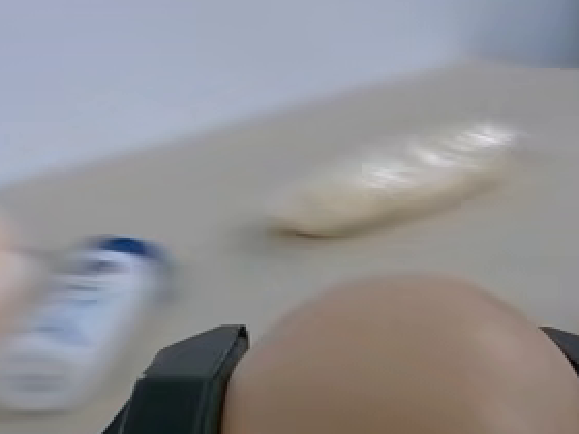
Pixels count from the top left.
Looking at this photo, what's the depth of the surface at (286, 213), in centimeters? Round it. 50 centimeters.
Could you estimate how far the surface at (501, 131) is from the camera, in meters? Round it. 0.54 meters.
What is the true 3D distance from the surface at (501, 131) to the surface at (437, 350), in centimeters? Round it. 49 centimeters.
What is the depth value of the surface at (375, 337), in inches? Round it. 3 inches.
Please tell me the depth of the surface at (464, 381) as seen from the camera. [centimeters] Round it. 7 centimeters.
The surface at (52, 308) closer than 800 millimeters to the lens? Yes.
